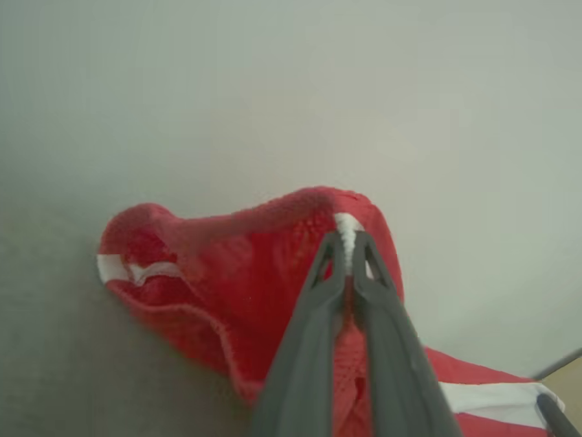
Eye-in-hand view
**Which is nearer in depth, the point at (33,297) or the point at (122,31)? Reply in plain English.**
Between the point at (33,297) and the point at (122,31), the one that comes first in depth is the point at (33,297).

**Does the point at (408,69) or the point at (427,161) sit farther from the camera? Reply in plain English.**
Seen from the camera, of the point at (408,69) and the point at (427,161) the further one is the point at (427,161).

**Give the 3D distance separating the point at (122,31) and the point at (33,297). Reply in plain English.**
The straight-line distance between the point at (122,31) and the point at (33,297) is 0.233m.

**Depth reading at the point at (84,95)? Reply in plain English.**
From the viewpoint of this photo, the point at (84,95) is 0.296m away.

**Need depth of the point at (74,104) from the camera. Reply in plain English.**
In camera coordinates, the point at (74,104) has a depth of 0.299m.

